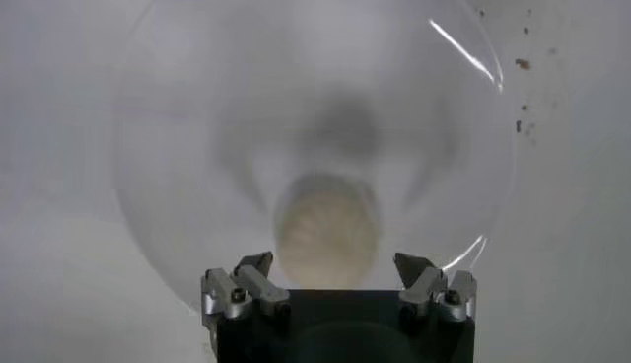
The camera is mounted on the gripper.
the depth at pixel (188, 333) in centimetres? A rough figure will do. 27
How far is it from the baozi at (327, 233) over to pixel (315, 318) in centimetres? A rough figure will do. 13
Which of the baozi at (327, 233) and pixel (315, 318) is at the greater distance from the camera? baozi at (327, 233)
